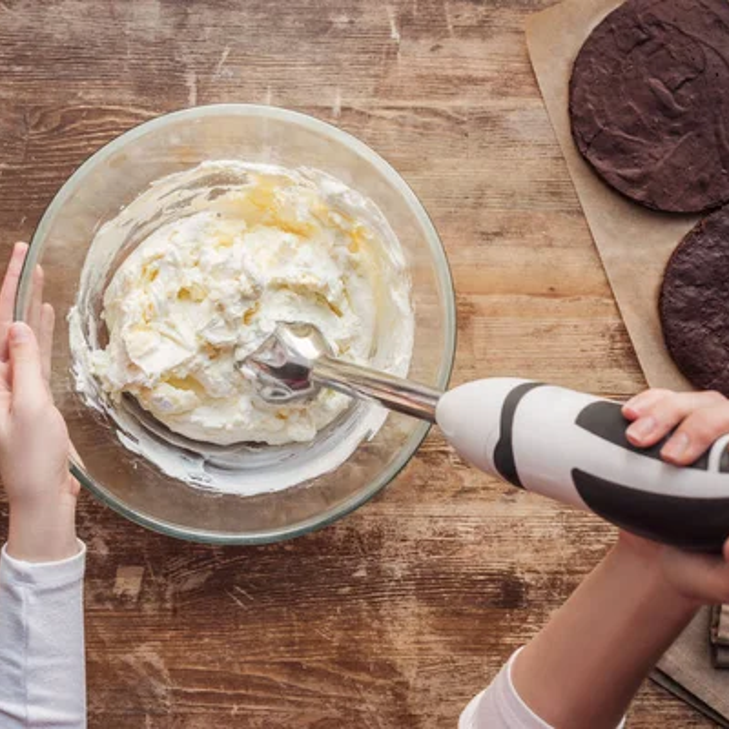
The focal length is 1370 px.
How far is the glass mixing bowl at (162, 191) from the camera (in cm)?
80.7
